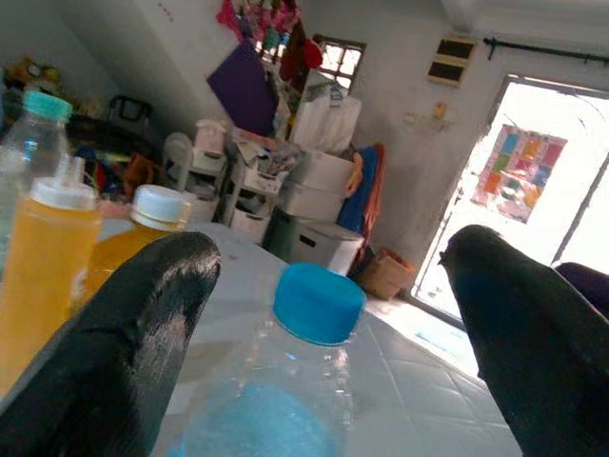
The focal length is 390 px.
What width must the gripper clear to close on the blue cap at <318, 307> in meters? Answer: I'd estimate 0.028 m.
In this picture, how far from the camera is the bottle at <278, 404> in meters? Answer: It's about 0.123 m away.
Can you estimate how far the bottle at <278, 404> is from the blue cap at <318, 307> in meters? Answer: 0.034 m or so.
